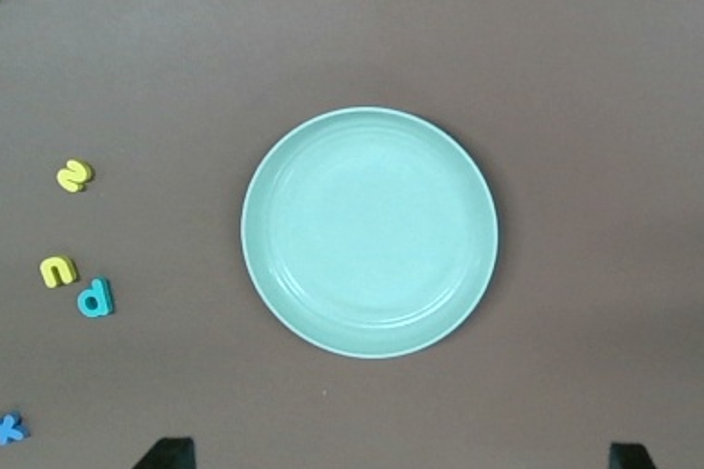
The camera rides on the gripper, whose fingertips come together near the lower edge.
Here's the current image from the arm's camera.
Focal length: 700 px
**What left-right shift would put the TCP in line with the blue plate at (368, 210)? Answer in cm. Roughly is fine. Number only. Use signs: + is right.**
-5

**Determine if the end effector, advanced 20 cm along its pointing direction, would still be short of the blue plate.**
yes

